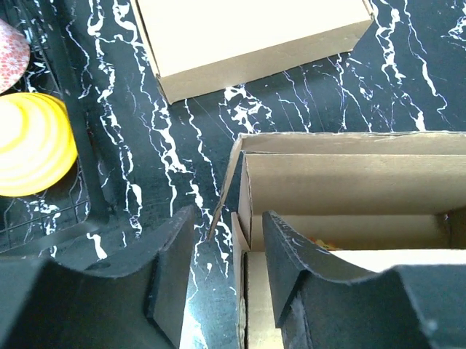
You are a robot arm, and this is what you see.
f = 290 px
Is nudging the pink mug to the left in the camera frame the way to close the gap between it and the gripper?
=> no
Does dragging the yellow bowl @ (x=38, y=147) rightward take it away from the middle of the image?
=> no
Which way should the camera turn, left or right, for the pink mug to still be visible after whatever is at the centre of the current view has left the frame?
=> left
